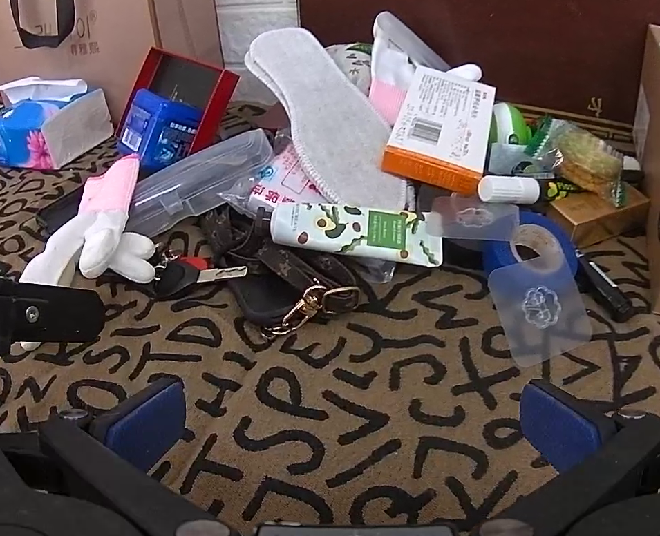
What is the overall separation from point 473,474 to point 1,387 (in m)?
0.273

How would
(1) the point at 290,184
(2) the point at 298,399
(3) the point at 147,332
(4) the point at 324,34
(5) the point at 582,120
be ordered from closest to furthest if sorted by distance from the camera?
(2) the point at 298,399 → (3) the point at 147,332 → (1) the point at 290,184 → (5) the point at 582,120 → (4) the point at 324,34

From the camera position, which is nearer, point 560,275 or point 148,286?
point 560,275

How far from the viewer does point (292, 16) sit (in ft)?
1.778

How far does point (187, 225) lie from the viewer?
0.380 meters

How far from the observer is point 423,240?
1.026 feet

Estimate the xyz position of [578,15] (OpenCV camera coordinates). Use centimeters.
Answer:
(23.4, -24.1, 40.8)

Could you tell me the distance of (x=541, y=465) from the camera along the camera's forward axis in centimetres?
20.7

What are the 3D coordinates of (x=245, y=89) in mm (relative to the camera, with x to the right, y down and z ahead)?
(-106, -220, 606)

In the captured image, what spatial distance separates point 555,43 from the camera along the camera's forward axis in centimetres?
43.5

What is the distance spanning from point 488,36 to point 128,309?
412 millimetres

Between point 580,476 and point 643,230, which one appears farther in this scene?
point 643,230

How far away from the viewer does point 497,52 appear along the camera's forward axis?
467 millimetres

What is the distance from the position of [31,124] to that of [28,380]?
315 mm

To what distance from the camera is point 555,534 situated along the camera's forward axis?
55mm

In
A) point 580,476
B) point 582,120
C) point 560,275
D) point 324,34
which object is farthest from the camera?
point 324,34

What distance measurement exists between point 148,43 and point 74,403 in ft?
1.250

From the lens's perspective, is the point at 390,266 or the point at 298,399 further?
the point at 390,266

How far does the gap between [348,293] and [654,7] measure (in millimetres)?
398

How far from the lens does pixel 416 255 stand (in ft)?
1.008

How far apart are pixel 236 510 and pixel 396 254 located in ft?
0.561

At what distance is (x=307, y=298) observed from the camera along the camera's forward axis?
28.4cm

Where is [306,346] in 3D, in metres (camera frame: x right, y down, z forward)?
(-0.013, 0.043, 0.283)
